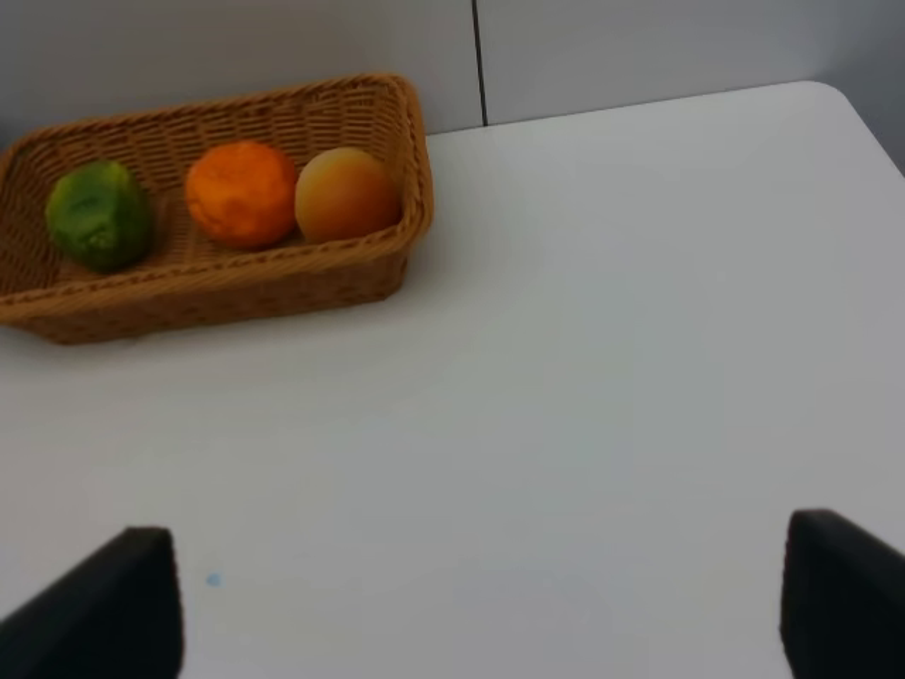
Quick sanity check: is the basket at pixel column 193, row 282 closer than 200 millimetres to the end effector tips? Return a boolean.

False

